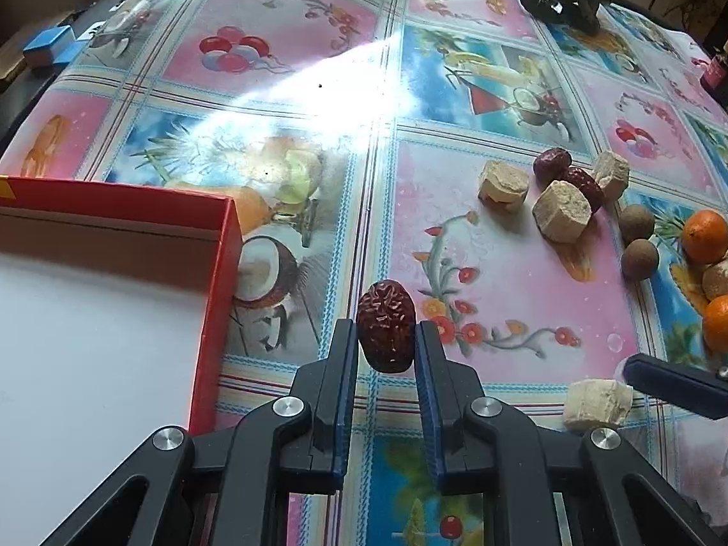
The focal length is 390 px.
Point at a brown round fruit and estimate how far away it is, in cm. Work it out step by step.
Position in the image: (386, 314)
Edge pixels: (386, 280), (386, 373)
Apparent size = 373 - 280 = 93 px
Physical size: about 3.0 cm
Distance = focal length * physical size / apparent size = 390 * 3.0 / 93 = 12.6 cm
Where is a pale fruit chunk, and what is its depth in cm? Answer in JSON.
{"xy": [560, 211], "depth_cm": 17.6}
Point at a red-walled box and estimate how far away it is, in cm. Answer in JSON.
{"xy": [53, 323], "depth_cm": 11.6}
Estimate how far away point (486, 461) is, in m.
0.07
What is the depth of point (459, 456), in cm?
7.0
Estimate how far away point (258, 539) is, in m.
0.05
